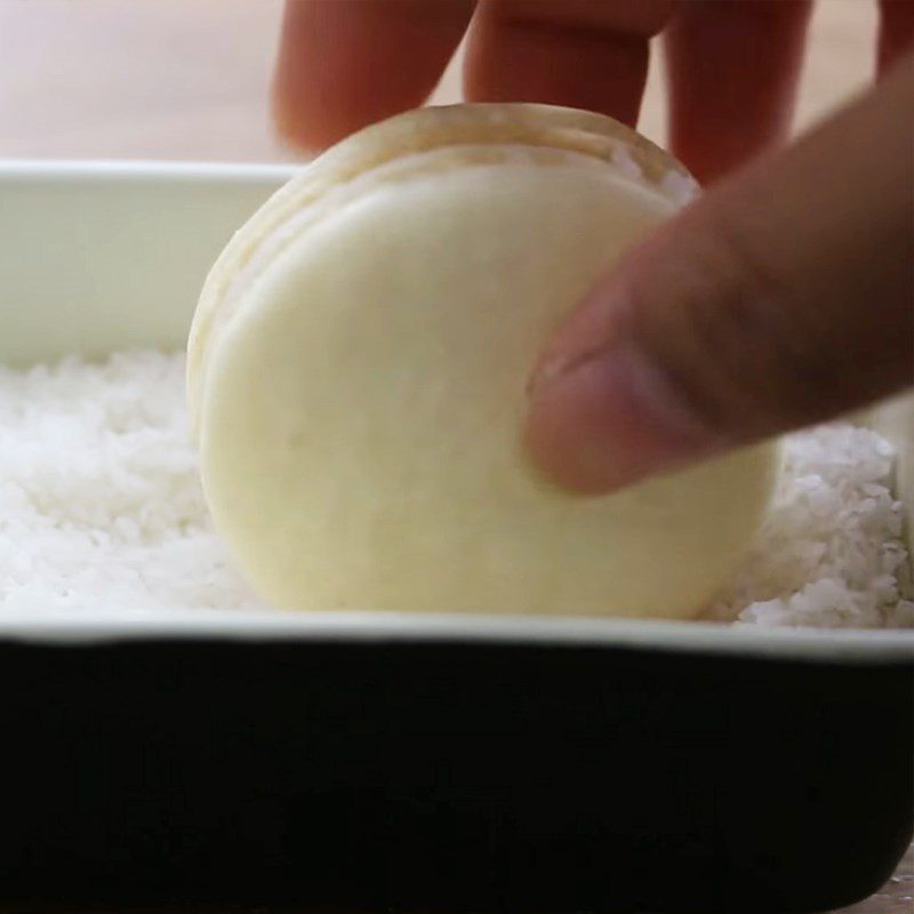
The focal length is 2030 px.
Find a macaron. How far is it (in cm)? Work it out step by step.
Position in the image: (439, 378)
Edge pixels: (343, 141), (539, 611)
Size in the image = √((539 − 343)² + (611 − 141)²) = 509 px
Actual size ≈ 4.8 cm
Depth = focal length × actual size / size in the image = 2030 × 4.8 / 509 = 19.1 cm
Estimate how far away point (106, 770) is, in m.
0.18
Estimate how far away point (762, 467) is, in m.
0.20
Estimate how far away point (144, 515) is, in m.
0.23
